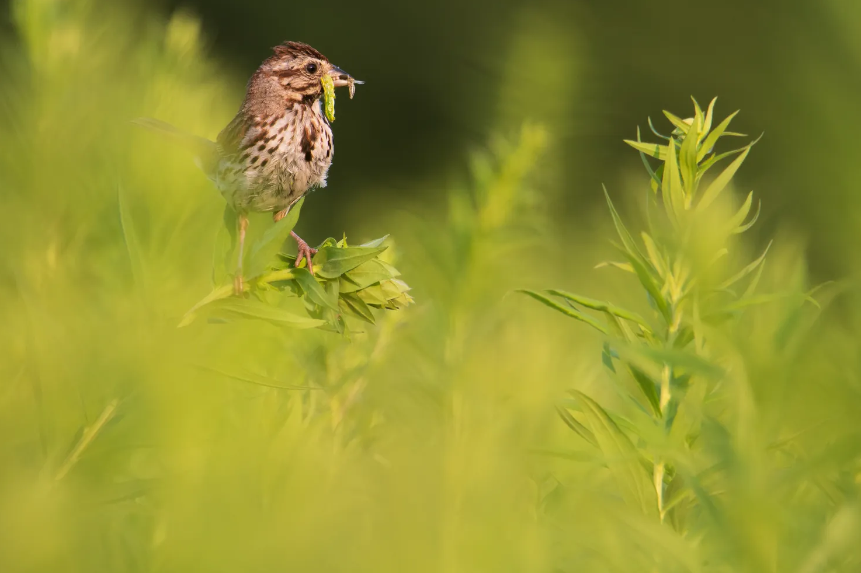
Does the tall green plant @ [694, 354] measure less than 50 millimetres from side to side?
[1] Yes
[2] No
2
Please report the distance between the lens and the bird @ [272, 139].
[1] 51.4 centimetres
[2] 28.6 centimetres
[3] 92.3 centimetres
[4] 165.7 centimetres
3
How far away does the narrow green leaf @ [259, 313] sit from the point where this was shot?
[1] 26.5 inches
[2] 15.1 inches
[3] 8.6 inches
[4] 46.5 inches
1
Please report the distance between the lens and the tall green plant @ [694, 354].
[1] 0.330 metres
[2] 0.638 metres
2
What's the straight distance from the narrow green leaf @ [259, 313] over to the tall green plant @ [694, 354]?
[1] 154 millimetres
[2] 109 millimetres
1
